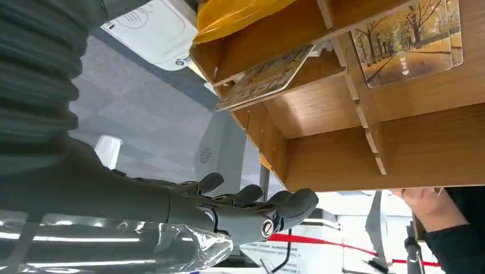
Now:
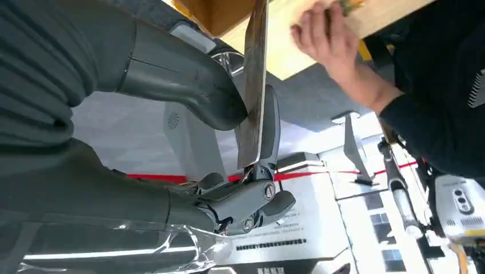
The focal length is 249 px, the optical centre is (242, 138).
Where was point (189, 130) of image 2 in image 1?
[217, 170]
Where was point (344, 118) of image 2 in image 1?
[374, 191]
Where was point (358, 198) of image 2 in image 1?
out of view
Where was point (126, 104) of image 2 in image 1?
[168, 119]
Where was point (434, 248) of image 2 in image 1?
out of view
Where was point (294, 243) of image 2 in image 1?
out of view
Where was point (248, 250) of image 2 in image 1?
out of view
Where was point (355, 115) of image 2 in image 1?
[387, 192]
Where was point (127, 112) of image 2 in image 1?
[167, 126]
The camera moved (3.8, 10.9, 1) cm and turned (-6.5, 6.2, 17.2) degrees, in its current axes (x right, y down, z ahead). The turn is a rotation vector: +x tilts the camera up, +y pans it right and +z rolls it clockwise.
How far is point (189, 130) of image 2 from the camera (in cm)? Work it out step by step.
Same point in image 1: (217, 170)
Lens distortion: small
Corrected for the turn = (217, 170) rotated by (6.5, -6.2, -17.2) degrees = (197, 152)
Disparity in y = 152 - 130 = 22 px
Pixels from centre = 152 - 138 = 14 px
Depth = (focal length · move down - pixels from centre · move ahead) / disparity = (249 · 10.9 - 14 · 1) / 22 = (2714.1 - 14) / 22 = 2700.1 / 22 = 122.7 cm
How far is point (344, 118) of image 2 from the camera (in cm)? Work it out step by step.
Same point in image 1: (374, 191)
Lens distortion: small
Corrected for the turn = (374, 191) rotated by (6.5, -6.2, -17.2) degrees = (346, 126)
Disparity in y = 126 - 118 = 8 px, too small to triangulate
Depth by eye ≈ 344.3 cm
